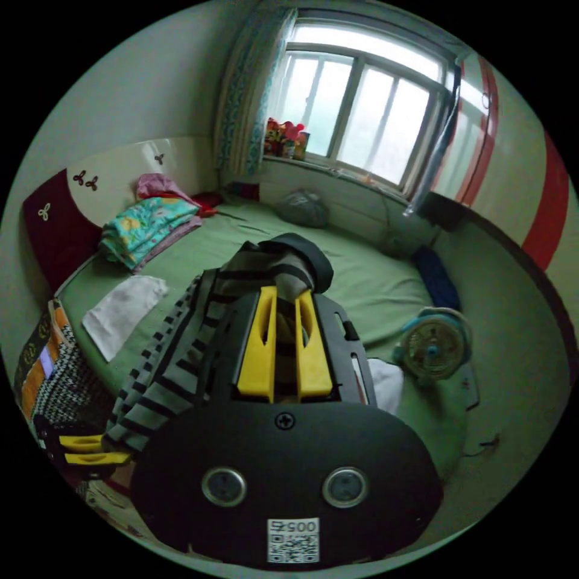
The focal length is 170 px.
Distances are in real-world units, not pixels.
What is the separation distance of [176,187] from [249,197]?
2.350 feet

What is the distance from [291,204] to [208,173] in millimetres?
868

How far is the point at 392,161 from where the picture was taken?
1130 mm

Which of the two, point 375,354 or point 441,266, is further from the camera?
point 441,266

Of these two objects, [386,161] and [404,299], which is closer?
[404,299]

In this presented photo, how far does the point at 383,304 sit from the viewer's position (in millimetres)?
787

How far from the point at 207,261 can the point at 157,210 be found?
45.9 centimetres

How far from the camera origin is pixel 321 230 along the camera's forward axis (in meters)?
1.26

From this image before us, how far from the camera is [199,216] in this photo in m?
0.97

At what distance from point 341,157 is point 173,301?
1.73 meters

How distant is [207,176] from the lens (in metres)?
1.22

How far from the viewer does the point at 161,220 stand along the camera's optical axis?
67.3 cm

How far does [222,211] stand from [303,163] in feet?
2.49

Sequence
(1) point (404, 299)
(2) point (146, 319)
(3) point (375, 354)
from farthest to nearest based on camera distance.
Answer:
1. (1) point (404, 299)
2. (3) point (375, 354)
3. (2) point (146, 319)

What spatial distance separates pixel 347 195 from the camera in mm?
1193

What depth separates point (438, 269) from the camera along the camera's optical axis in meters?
0.99

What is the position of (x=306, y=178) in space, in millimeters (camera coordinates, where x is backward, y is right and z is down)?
(-1197, 134, -938)

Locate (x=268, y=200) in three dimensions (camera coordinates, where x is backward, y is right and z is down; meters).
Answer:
(-1.403, -0.202, -0.849)

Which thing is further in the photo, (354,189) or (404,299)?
(354,189)

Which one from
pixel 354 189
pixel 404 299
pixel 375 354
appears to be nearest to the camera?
pixel 375 354

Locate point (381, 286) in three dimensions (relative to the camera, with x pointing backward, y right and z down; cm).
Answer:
(-89.8, 52.8, -4.4)

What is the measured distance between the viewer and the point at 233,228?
1.01m

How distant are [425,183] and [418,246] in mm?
609
